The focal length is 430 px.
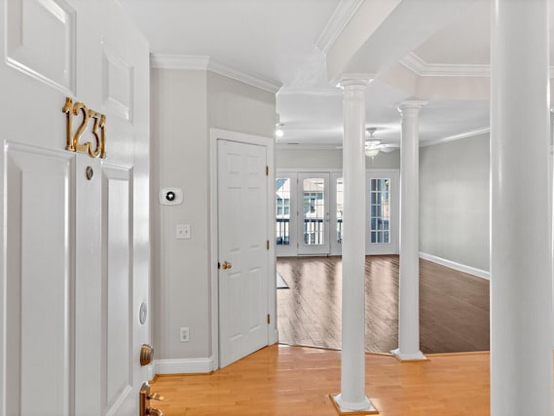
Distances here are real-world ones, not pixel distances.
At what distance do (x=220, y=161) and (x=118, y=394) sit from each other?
9.03ft

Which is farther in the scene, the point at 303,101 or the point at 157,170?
the point at 303,101

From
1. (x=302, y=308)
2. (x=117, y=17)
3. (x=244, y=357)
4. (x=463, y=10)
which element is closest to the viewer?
(x=117, y=17)

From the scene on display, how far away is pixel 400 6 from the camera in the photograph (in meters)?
1.90

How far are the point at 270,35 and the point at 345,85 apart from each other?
0.62 m

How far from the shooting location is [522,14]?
122 cm

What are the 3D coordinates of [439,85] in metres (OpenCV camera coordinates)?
(1.54, -1.17, 4.10)

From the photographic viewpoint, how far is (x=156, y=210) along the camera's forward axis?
3473 mm

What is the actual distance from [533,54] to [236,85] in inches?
114

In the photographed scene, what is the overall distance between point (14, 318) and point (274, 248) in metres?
3.71

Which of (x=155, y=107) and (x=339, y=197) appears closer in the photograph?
(x=155, y=107)

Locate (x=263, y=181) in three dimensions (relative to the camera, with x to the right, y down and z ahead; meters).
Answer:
(-0.13, -0.26, 4.16)

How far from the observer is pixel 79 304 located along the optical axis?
2.76 ft

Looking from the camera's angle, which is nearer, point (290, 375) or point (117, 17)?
point (117, 17)

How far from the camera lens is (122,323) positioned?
109 centimetres

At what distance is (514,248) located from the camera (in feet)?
3.92

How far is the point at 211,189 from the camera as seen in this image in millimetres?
3605

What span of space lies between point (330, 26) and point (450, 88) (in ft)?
6.18

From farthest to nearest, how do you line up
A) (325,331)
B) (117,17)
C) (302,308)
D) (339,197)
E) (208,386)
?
(339,197)
(302,308)
(325,331)
(208,386)
(117,17)

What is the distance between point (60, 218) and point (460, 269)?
8.45m

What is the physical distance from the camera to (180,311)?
3519 mm

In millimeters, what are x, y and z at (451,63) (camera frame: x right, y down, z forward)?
(1590, -1316, 3950)

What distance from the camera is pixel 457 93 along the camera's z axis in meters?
4.15
